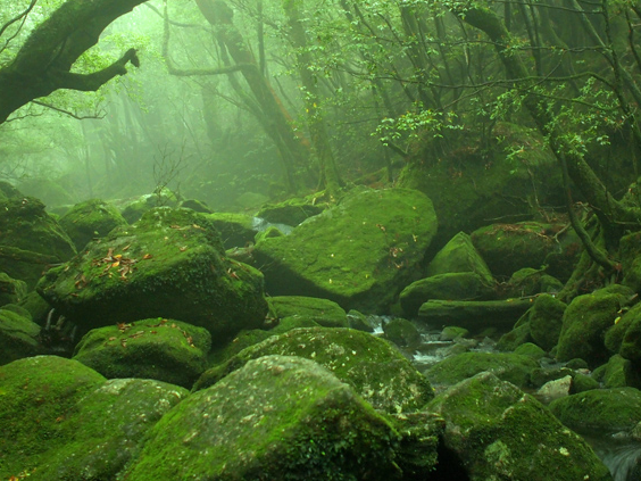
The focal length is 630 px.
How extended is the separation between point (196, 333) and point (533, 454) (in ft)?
16.4

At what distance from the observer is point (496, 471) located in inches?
186

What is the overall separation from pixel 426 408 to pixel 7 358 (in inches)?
222

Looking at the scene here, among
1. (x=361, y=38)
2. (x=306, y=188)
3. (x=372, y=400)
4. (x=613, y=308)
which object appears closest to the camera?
(x=372, y=400)

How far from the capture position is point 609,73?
15016 mm

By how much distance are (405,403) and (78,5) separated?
1116 cm

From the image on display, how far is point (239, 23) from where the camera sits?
120 feet

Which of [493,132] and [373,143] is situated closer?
[493,132]

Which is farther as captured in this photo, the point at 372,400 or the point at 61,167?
the point at 61,167

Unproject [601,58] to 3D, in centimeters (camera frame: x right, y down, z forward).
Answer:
(751, -485, 1645)

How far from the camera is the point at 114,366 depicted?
7.42m

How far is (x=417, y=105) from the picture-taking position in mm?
11091

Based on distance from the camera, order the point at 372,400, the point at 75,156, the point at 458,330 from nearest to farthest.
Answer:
the point at 372,400
the point at 458,330
the point at 75,156

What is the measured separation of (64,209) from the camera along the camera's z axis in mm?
32347

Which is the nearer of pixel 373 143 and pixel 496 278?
pixel 496 278

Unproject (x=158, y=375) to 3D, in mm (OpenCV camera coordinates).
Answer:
(-1886, 1572, 7545)

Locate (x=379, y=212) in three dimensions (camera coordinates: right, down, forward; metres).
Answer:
(1.38, -0.68, 14.83)

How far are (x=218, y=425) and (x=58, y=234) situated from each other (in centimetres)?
1077

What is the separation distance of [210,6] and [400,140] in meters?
14.8

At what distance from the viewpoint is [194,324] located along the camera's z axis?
356 inches

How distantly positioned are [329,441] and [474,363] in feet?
17.1

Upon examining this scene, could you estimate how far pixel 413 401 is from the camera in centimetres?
546

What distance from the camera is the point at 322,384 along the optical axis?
406 cm
